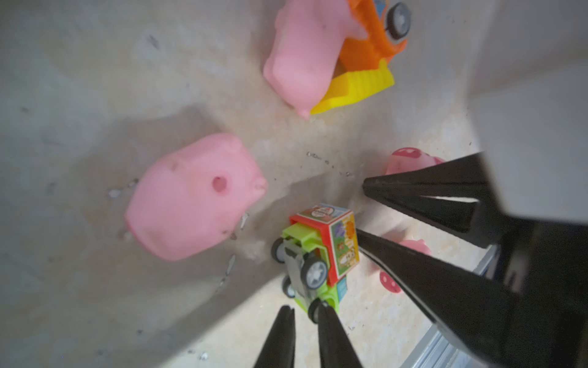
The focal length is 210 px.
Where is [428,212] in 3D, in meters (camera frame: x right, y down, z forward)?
(0.076, 0.012, 0.120)

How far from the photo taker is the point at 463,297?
0.064 metres

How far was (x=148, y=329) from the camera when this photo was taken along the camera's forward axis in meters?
0.082

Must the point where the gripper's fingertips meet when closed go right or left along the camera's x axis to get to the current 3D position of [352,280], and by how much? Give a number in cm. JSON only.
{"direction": "right", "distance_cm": 3.8}

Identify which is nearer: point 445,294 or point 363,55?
point 445,294

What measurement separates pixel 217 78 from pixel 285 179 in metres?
0.051

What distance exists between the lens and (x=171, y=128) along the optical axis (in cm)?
7.7

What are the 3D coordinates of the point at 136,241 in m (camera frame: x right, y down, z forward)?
(-0.060, 0.018, 0.076)

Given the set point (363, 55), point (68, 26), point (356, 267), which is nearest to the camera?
point (68, 26)

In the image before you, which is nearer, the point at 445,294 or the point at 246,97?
the point at 445,294

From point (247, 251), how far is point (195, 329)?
0.038 metres

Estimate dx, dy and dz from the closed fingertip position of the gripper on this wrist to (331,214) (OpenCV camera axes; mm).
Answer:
(16, -39, 5)

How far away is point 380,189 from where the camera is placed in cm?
11.9

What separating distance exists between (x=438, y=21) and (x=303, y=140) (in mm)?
148

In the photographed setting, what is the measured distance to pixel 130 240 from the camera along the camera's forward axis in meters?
0.075

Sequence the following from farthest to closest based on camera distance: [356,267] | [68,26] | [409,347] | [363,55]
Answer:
1. [409,347]
2. [356,267]
3. [363,55]
4. [68,26]

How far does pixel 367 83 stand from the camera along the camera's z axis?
0.093 metres

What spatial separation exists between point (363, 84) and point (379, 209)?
3.46 inches

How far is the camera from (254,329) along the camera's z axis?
109 millimetres

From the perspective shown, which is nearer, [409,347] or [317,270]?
[317,270]

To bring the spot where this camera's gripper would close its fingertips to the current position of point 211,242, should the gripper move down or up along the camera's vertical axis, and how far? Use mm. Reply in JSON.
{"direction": "up", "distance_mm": 35}

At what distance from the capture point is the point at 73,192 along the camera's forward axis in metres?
0.065

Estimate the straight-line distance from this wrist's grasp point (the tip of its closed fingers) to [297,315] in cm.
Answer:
3.5

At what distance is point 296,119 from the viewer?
104mm

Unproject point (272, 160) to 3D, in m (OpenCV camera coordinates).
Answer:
(-0.013, -0.014, 0.100)

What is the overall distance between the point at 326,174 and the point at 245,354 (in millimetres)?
100

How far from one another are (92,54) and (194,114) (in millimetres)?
31
